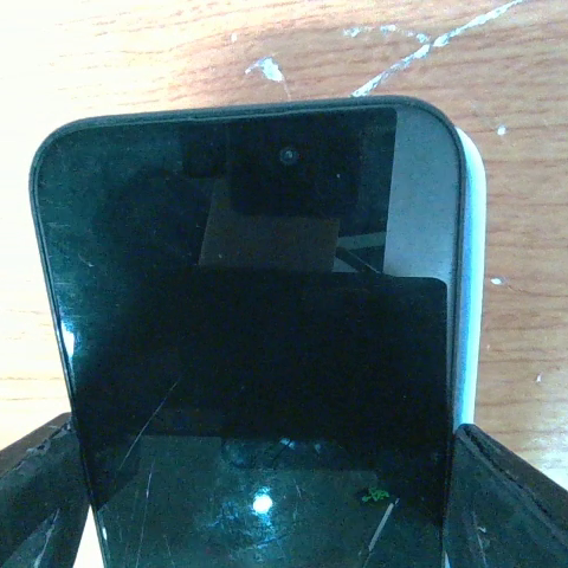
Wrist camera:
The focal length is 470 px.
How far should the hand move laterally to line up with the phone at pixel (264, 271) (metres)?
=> Measured sideways from the fingers, the position of the phone at pixel (264, 271) is 0.001 m left.
